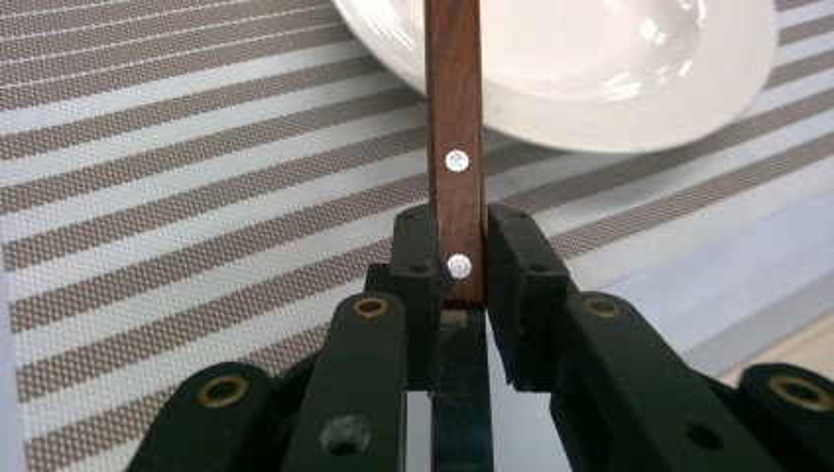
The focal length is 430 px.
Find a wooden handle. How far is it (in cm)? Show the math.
Pixel: (449, 197)
Edges: (430, 154), (481, 153)
Apparent span = √((481 − 430)² + (154 − 153)²) = 51 px
True span ≈ 1.2 cm
Depth = focal length × true span / apparent span = 430 × 1.2 / 51 = 10.1 cm
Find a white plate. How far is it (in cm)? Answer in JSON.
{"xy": [620, 75], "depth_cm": 20.3}
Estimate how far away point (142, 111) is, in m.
0.174
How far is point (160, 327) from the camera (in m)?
0.144
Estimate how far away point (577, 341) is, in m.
0.068
